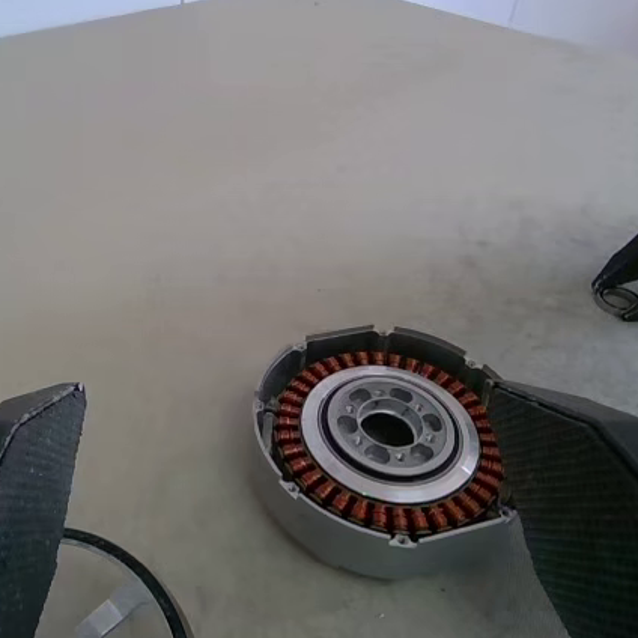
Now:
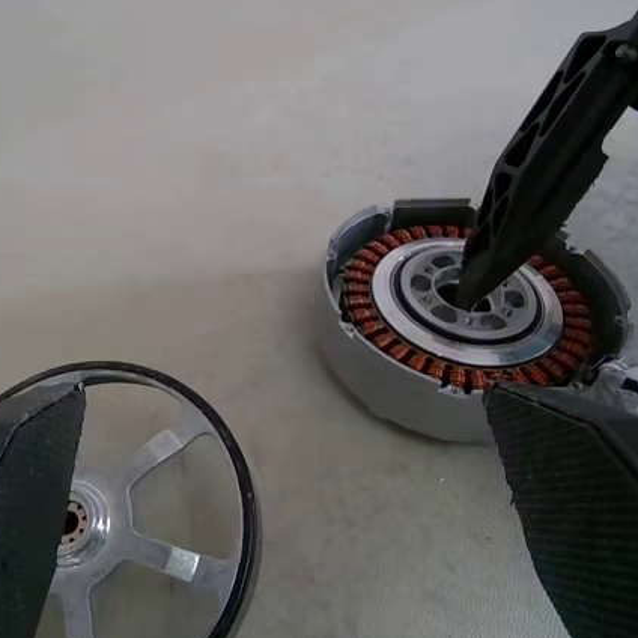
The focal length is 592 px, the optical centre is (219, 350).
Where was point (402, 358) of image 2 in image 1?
[336, 497]
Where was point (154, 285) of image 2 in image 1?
[99, 418]
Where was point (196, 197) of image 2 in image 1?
[140, 324]
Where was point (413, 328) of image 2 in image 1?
[345, 466]
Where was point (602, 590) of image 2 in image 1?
on the gripper
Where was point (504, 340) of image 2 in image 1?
[430, 474]
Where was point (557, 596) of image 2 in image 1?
on the gripper
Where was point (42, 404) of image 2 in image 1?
on the gripper
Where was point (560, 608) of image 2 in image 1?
on the gripper
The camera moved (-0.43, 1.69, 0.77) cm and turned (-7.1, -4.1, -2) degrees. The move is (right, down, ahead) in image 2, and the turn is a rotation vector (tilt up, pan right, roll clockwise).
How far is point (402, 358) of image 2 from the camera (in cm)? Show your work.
In image 1: (336, 497)
Lens distortion: small
Corrected for the turn = (336, 497) rotated by (7.1, 4.1, 2) degrees = (374, 427)
Parallax in y = 427 − 358 = 69 px
Pixels from centre = 427 − 350 = 77 px
Depth = (focal length × move down − pixels from centre × move ahead) / parallax = (592 × 1.69 − 77 × 0.77) / 69 = (1000.48 − 59.29) / 69 = 941.19 / 69 = 13.6 cm
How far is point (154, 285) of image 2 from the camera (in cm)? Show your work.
In image 1: (99, 418)
Lens distortion: small
Corrected for the turn = (99, 418) rotated by (7.1, 4.1, 2) degrees = (142, 341)
Parallax in y = 341 − 285 = 56 px
Pixels from centre = 341 − 350 = -9 px
Depth = (focal length × move down − pixels from centre × move ahead) / parallax = (592 × 1.69 − (-9) × 0.77) / 56 = (1000.48 − (-6.93)) / 56 = 1007.41 / 56 = 18.0 cm
